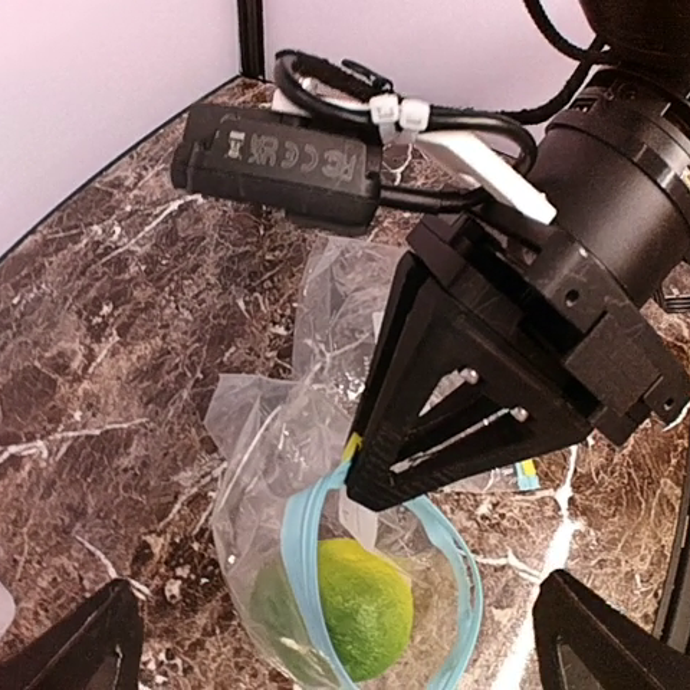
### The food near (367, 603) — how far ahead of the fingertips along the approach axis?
6.4 cm.

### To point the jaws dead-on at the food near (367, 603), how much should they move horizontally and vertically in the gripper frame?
1.3 cm to the right; 8.5 cm down.

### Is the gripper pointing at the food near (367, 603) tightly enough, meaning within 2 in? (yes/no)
No.

